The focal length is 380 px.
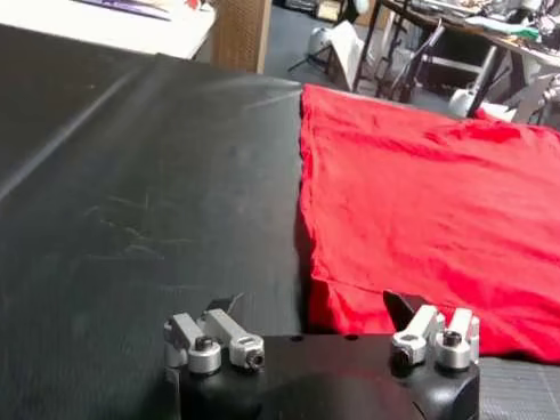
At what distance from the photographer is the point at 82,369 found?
7.41 inches

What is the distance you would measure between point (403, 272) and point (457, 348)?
132 millimetres

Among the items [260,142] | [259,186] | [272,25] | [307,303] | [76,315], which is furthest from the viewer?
[272,25]

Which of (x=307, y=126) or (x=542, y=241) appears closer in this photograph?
(x=542, y=241)

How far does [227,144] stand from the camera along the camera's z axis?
1.305ft

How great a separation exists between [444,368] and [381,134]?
0.373 meters

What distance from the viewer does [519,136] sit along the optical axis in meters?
0.573

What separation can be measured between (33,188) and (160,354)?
175mm

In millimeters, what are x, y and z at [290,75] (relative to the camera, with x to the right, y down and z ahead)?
(90, -1130, 3164)

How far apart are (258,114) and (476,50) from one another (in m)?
3.940

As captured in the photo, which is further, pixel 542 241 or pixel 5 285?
pixel 542 241

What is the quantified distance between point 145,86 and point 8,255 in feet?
1.002

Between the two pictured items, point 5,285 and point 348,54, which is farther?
point 348,54

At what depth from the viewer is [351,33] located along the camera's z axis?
10.527 ft

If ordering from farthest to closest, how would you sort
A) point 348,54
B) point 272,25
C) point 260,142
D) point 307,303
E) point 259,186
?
point 272,25
point 348,54
point 260,142
point 259,186
point 307,303

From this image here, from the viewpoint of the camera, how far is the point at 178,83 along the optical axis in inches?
19.85

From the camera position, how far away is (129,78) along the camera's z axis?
0.491 m

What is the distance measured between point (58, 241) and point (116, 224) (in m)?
0.037

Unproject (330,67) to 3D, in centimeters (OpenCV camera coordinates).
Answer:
(45.4, -127.4, 334.5)

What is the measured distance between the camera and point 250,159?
0.382 m

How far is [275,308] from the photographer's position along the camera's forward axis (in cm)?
23.8

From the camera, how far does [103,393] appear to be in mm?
181

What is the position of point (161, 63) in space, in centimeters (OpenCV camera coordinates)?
(-17.1, -21.2, 55.3)
